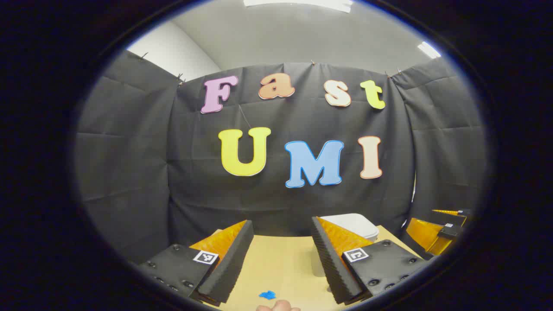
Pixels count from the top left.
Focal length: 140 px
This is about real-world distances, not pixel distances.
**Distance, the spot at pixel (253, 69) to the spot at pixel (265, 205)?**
Around 1.136 m.

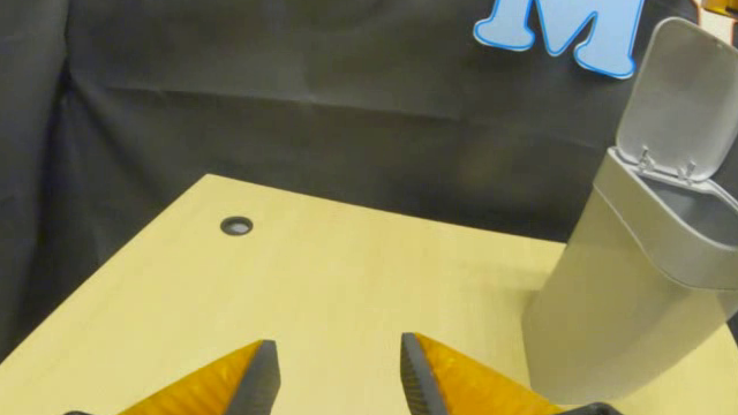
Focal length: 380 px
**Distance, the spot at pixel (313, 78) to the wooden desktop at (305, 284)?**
Around 0.432 m.

